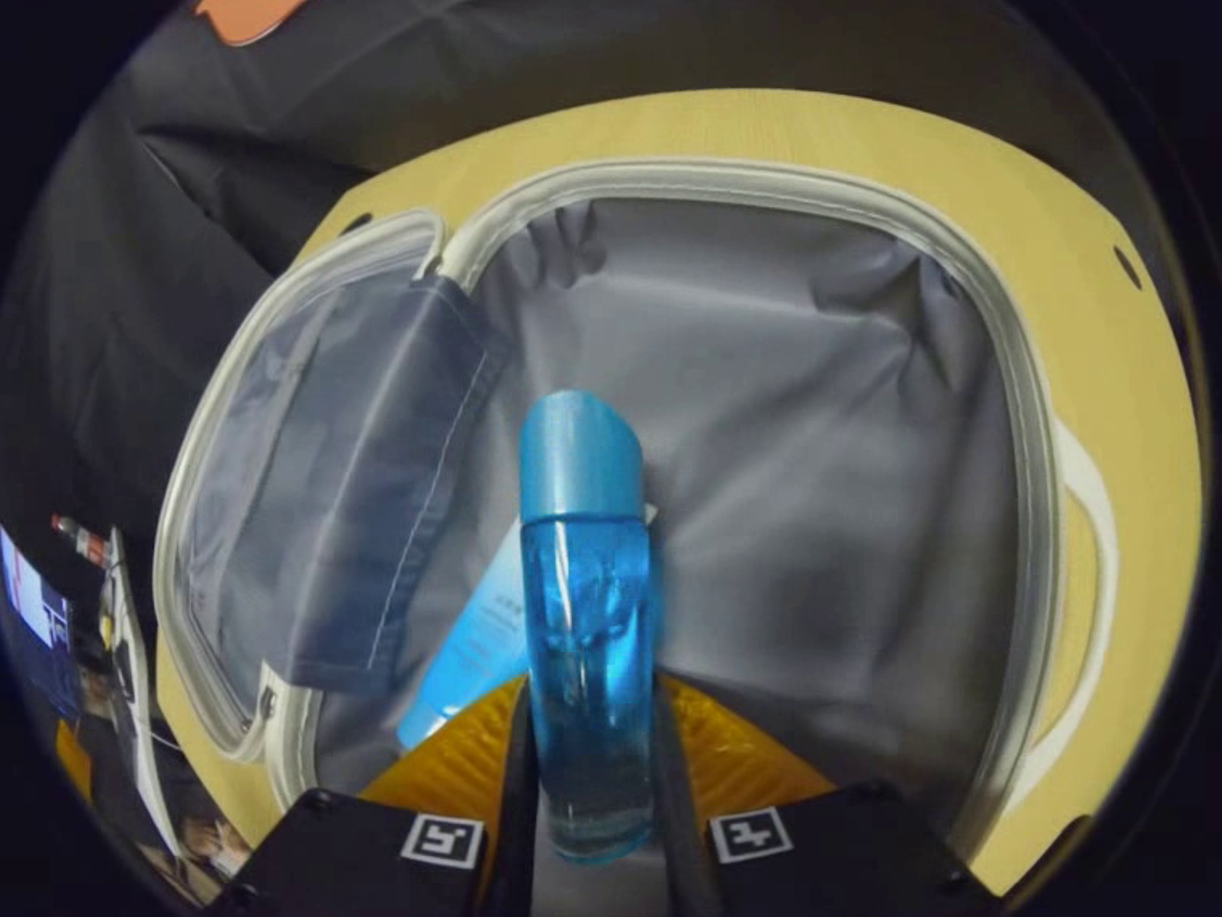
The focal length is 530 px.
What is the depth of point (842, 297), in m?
0.17
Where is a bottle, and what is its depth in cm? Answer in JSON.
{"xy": [607, 758], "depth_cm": 12.0}
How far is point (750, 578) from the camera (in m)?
0.17
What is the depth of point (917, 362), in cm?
15.5
